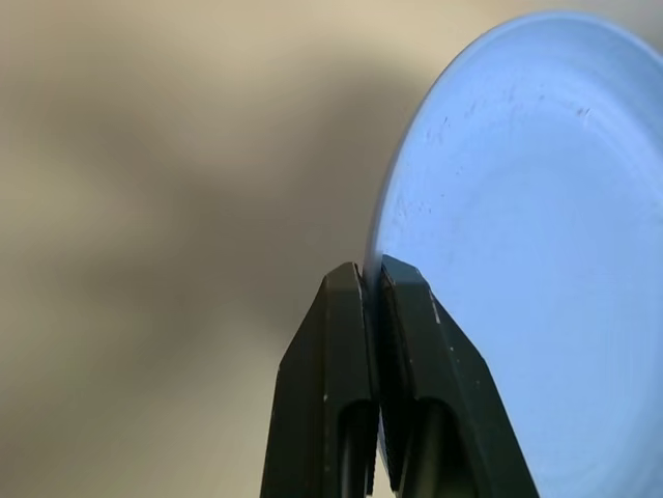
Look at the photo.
### Of the spot at (369, 309) and the spot at (473, 100), which one is farther from the camera?
the spot at (473, 100)

### The spot at (489, 300) — depth? (in centimetres)
approximately 12.6 cm

### Could you tell me how far apart the spot at (489, 300) and the spot at (489, 101) really are? (in centimetres)
approximately 6.3 cm

